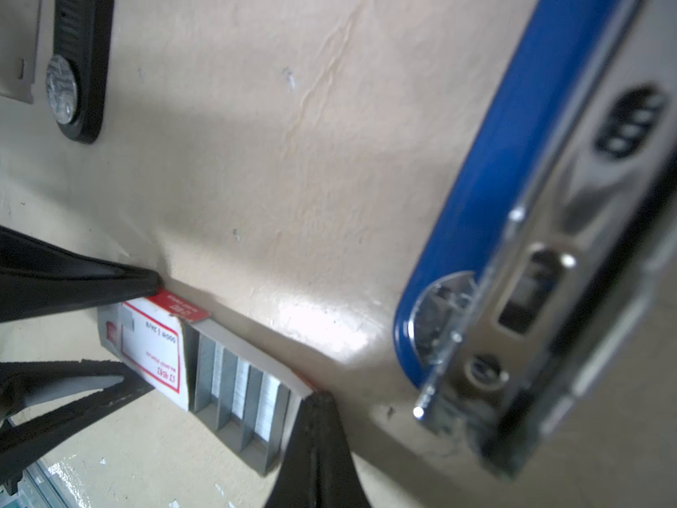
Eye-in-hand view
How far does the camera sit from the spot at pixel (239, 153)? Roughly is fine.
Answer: 10 cm
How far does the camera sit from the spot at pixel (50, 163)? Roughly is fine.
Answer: 16 cm
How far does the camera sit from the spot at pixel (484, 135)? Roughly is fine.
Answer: 6 cm
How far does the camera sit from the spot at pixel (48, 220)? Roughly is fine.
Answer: 17 cm
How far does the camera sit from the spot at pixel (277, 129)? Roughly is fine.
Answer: 9 cm
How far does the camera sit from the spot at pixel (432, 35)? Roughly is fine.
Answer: 7 cm
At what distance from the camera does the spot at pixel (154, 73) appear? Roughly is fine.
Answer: 11 cm
